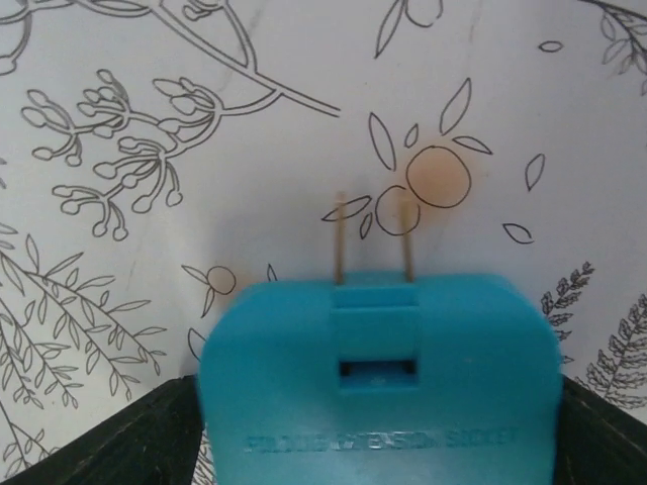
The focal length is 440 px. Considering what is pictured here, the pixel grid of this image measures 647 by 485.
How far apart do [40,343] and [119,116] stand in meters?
0.053

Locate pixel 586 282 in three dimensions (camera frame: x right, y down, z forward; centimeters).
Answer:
(5.4, 0.8, 8.5)

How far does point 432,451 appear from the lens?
7.9 cm

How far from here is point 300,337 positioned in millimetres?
76

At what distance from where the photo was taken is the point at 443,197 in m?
0.083

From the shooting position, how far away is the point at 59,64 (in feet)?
0.268

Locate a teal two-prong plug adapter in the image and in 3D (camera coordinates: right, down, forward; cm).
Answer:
(378, 384), at (1.0, 2.5, 7.7)

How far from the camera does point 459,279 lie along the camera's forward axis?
8.4 cm

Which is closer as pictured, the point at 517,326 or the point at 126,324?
the point at 517,326

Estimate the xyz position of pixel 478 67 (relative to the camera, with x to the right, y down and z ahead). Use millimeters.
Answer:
(28, -31, 76)

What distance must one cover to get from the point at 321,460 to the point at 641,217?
7.7cm

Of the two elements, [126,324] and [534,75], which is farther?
[126,324]

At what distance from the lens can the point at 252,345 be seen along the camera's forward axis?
77 mm

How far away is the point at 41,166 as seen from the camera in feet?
0.287

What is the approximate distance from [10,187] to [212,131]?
0.137 ft

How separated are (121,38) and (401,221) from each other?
6.0 cm

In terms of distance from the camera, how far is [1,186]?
8.9 centimetres
